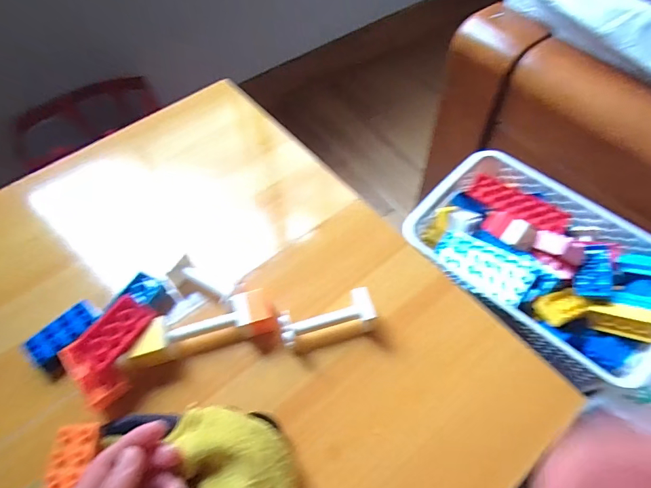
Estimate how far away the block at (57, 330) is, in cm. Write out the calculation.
Opposite edges: (87, 301), (32, 362)
Physical size ≈ 7.7 cm
Size in the image = √((87 − 32)² + (362 − 301)²) = 82 px
Focal length ≈ 430 px
Depth = focal length × physical size / size in the image = 430 × 7.7 / 82 = 40.4 cm
